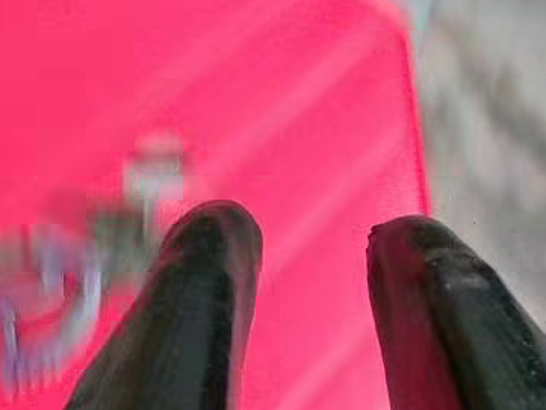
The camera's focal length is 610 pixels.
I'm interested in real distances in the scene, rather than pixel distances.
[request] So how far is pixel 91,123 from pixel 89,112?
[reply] 6 mm
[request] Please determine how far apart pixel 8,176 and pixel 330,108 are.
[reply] 152 mm
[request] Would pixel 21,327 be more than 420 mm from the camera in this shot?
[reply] No
